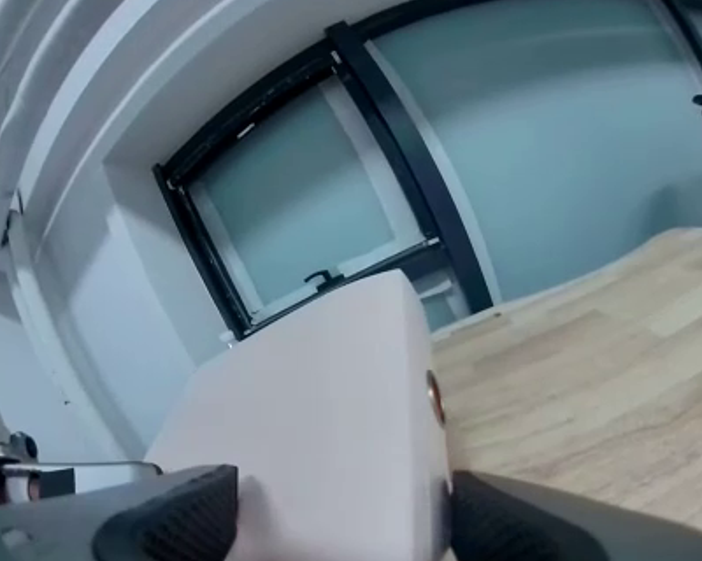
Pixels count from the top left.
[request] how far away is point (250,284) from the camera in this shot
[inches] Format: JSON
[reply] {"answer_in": 43.9}
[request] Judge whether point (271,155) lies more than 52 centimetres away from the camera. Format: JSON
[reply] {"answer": true}
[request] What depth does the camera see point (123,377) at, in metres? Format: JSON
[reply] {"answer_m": 0.908}
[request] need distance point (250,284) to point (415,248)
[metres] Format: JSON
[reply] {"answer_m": 0.697}
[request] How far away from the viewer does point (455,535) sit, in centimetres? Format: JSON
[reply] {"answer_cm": 5.6}
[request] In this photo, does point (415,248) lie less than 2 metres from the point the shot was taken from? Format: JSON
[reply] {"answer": true}
